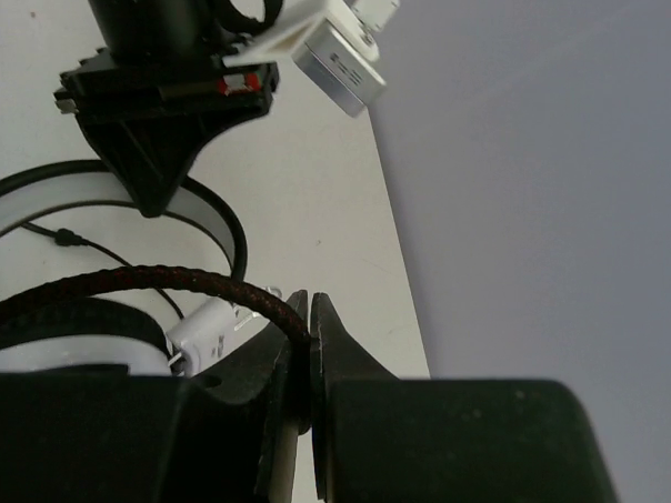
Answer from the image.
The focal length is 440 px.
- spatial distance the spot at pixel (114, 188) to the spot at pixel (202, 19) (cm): 13
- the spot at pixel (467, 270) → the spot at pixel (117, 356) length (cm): 54
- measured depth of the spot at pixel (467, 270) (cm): 64
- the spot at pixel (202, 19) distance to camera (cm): 20
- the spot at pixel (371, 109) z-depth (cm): 77
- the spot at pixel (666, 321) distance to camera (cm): 46
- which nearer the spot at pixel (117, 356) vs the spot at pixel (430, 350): spot at pixel (117, 356)
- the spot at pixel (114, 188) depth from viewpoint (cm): 28
